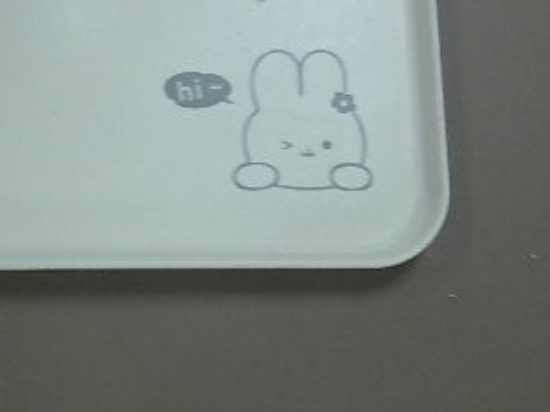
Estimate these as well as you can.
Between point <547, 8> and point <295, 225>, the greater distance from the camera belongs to point <547, 8>.
